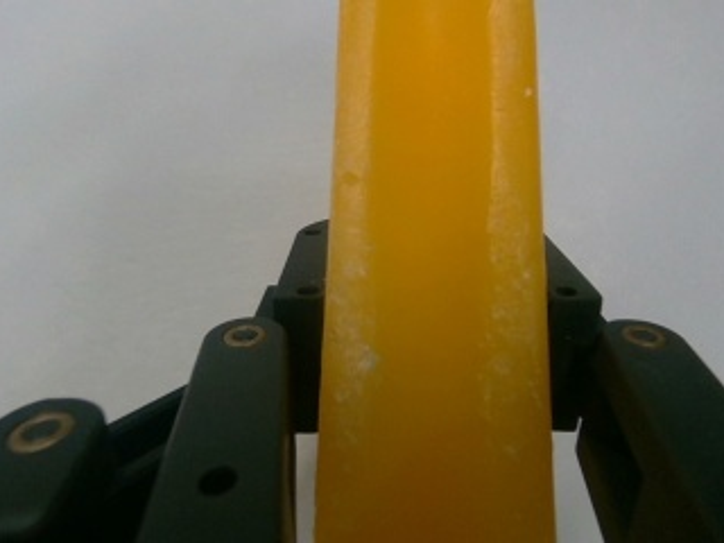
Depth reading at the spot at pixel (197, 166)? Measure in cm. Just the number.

16

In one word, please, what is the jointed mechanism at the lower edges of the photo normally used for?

Gripping

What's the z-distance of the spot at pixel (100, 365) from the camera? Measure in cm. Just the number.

15

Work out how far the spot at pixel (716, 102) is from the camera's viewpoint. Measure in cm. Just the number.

18

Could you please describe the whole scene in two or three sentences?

A long yellow-orange object with bevelled edges and whitish scuffs runs up the middle of the view, continuing past the top and bottom of the photo. Dark, jointed gripper parts with brass-coloured rings at some of their pivots are on both sides of it. Behind them is a plain, pale grey surface.

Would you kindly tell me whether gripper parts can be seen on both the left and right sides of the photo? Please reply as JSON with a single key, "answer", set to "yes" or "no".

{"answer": "yes"}

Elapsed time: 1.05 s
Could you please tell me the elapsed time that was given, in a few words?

1.05 seconds

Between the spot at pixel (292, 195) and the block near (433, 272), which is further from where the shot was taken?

spot at pixel (292, 195)

